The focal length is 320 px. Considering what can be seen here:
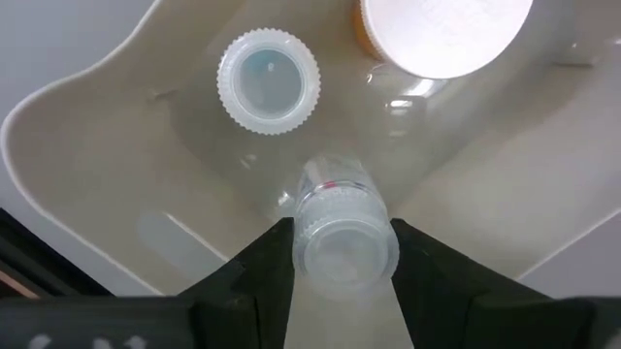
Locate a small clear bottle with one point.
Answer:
[339,225]

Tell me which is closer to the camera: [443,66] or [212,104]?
[443,66]

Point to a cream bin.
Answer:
(87, 145)

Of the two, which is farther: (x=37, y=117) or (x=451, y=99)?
(x=451, y=99)

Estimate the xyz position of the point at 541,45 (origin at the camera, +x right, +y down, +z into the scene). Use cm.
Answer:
(11.4, -6.6, 15.4)

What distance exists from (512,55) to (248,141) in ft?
0.464

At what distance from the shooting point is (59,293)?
18.7 cm

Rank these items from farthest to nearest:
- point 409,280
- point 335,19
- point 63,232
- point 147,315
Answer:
point 63,232, point 335,19, point 409,280, point 147,315

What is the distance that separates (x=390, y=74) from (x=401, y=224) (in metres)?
0.090

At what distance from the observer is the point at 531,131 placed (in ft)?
0.555

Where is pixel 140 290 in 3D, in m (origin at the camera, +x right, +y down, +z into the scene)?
(-0.111, 0.073, 0.200)

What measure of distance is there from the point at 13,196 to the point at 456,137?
253 mm

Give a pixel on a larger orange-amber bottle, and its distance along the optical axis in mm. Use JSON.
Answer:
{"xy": [441, 28], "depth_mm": 91}

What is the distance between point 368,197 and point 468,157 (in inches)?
4.12

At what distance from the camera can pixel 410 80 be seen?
0.160 metres

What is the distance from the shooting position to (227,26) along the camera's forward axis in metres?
0.151

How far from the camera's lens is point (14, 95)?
161 millimetres

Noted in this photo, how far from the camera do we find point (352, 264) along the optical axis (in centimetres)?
9.0

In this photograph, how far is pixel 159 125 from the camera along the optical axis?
16.2 centimetres

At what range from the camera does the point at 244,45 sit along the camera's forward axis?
3.69 inches
